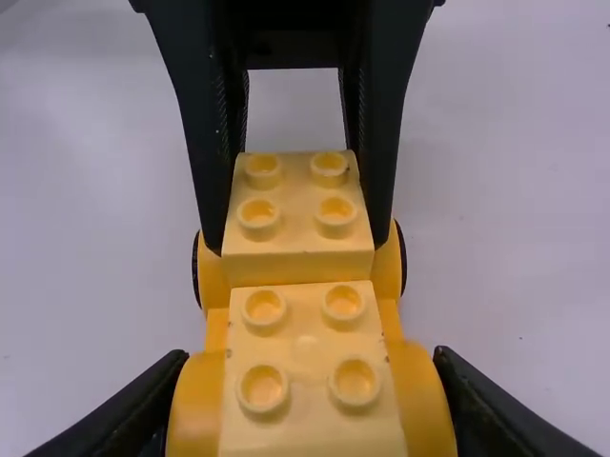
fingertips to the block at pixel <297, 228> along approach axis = 7 mm
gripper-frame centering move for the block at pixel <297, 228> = left 3 mm; up 37 mm
